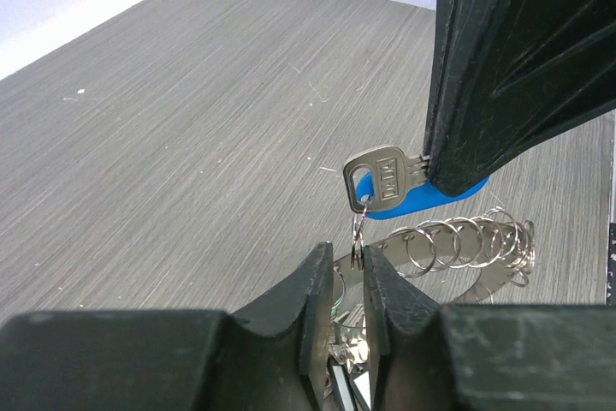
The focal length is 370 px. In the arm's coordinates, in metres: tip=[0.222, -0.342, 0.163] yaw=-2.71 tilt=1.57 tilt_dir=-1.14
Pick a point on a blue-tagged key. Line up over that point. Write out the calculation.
Blue-tagged key: at (399, 192)
Spot straight below the gripper: (347, 252)
Offset right in the image ≈ 0.017 m
Offset up in the image ≈ 0.000 m
Image right, in the arm's axes = (cos(yaw), sin(yaw)) = (cos(-2.71), sin(-2.71)) = (-0.908, -0.418)
Image up, in the arm's axes = (-sin(yaw), cos(yaw)) = (0.418, -0.908)
Move = offset right * image right + offset up * image up = 0.017 * (-0.908, -0.418) + 0.000 * (0.418, -0.908) = (-0.015, -0.007) m
Goal = tip + move = (0.222, -0.342) + (-0.015, -0.007) = (0.207, -0.349) m
Distance to move = sqrt((-0.015)^2 + (-0.007)^2) = 0.017 m
Lined up to begin with (within 0.02 m)? 0.017 < 0.02, so yes
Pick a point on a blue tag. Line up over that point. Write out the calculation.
Blue tag: at (424, 197)
Spot straight below the gripper: (347, 252)
Offset right in the image ≈ 0.027 m
Offset up in the image ≈ 0.001 m
Image right, in the arm's axes = (cos(yaw), sin(yaw)) = (cos(-2.71), sin(-2.71)) = (-0.908, -0.418)
Image up, in the arm's axes = (-sin(yaw), cos(yaw)) = (0.418, -0.908)
Move = offset right * image right + offset up * image up = 0.027 * (-0.908, -0.418) + 0.001 * (0.418, -0.908) = (-0.024, -0.012) m
Goal = tip + move = (0.222, -0.342) + (-0.024, -0.012) = (0.198, -0.354) m
Distance to move = sqrt((-0.024)^2 + (-0.012)^2) = 0.027 m
Lined up to begin with (within 0.02 m)? 0.027 >= 0.02, so no
